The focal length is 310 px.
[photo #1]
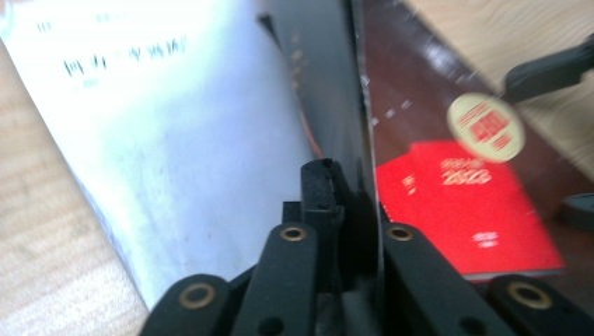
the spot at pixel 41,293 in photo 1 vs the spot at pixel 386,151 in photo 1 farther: The spot at pixel 386,151 in photo 1.
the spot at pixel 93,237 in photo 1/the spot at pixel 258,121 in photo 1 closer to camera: The spot at pixel 93,237 in photo 1.
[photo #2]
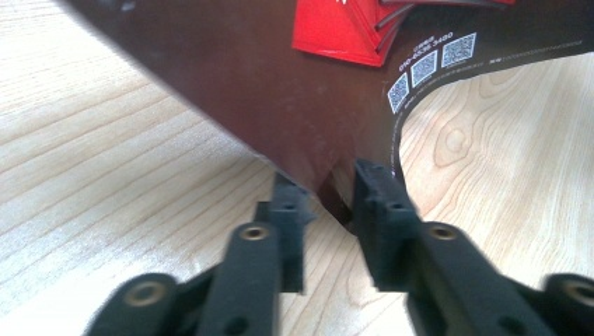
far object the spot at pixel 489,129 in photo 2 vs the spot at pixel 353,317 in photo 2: The spot at pixel 489,129 in photo 2.
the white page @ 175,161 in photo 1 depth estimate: 13 centimetres.
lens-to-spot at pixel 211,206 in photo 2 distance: 13 centimetres.
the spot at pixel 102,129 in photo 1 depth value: 13 centimetres.
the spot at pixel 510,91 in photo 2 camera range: 25 centimetres.
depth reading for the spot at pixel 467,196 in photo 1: 14 centimetres.
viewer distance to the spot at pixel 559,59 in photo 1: 17 centimetres.
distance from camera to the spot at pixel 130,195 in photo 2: 12 centimetres.
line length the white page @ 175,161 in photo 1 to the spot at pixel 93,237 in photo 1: 4 centimetres.
